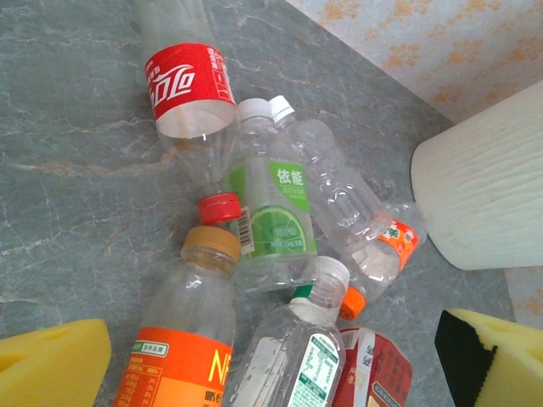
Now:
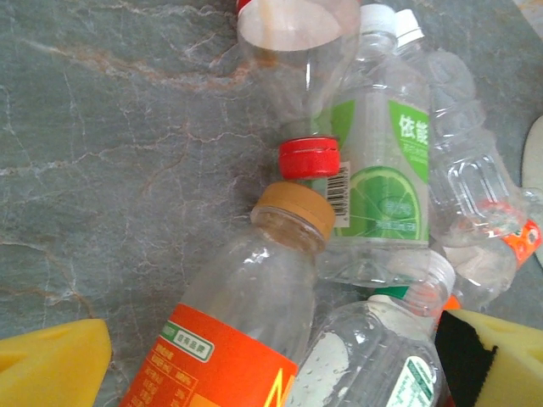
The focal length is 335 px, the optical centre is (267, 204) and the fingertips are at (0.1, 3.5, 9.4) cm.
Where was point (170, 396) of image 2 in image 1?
[146, 384]
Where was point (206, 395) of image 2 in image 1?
[169, 376]
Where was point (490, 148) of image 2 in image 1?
[352, 179]
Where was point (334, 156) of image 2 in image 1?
[235, 204]
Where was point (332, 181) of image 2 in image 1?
[239, 221]
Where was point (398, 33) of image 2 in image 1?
[275, 112]
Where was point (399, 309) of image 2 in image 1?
[311, 305]
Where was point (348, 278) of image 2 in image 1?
[260, 286]
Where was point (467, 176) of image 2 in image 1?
[341, 201]
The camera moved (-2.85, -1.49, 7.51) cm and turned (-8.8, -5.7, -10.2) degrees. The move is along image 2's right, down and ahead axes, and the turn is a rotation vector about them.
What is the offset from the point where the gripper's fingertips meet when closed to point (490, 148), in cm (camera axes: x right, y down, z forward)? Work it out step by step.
In image 1: (352, 179)
Lens distortion: small
Corrected for the turn = (352, 179) rotated by (8.8, 5.7, 10.2) degrees = (399, 144)
Shift in x = 399 - 490 = -91 px
Pixels from centre = 399 - 267 = 132 px
Depth = (focal length · move right - pixels from centre · move ahead) / shift = (335 · (-2.85) - 132 · 7.51) / (-91) = (-954.75 - 991.32) / (-91) = -1946.07 / (-91) = 21.4 cm
Right of the camera ≈ 14.5 cm
Down from the camera ≈ -3.6 cm
From the fingertips = (right, down, depth) - fingertips = (14.5, -3.6, 21.4) - (0.1, 3.5, 9.4) = (14.4, -7.1, 12.0) cm
Is that point where the fingertips would close? no
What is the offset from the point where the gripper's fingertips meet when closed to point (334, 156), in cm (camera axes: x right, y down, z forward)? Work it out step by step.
In image 1: (235, 204)
Lens distortion: small
Corrected for the turn = (235, 204) rotated by (8.8, 5.7, 10.2) degrees = (273, 150)
Shift in x = 273 - 334 = -61 px
Pixels from centre = 273 - 267 = 6 px
Depth = (focal length · move right - pixels from centre · move ahead) / shift = (335 · (-2.85) - 6 · 7.51) / (-61) = (-954.75 - 45.06) / (-61) = -999.81 / (-61) = 16.4 cm
Right of the camera = (x - centre x) · depth / focal length = (334 - 267) · 16.4 / 335 = 3.3 cm
Down from the camera = (y - centre y) · depth / focal length = (156 - 204) · 16.4 / 335 = -2.3 cm
From the fingertips = (right, down, depth) - fingertips = (3.3, -2.3, 16.4) - (0.1, 3.5, 9.4) = (3.2, -5.8, 7.0) cm
Is that point where the fingertips would close? no
